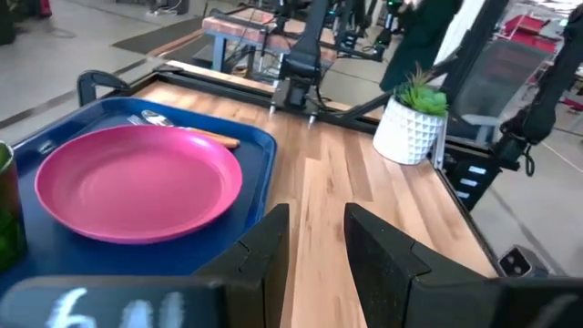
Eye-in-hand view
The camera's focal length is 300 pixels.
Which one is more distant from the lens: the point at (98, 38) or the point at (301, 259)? The point at (98, 38).
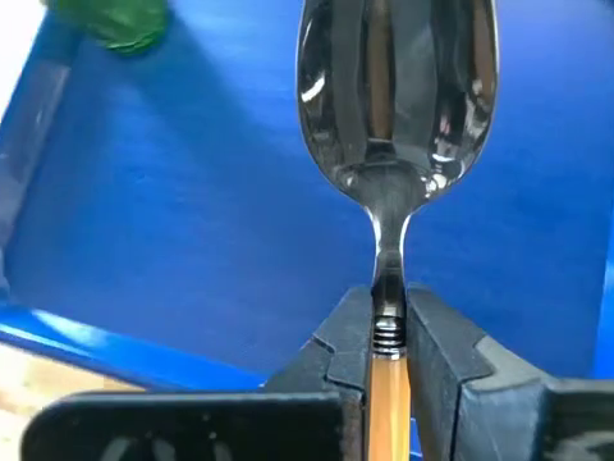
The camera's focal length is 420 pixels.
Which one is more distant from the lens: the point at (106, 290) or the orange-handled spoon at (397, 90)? The point at (106, 290).
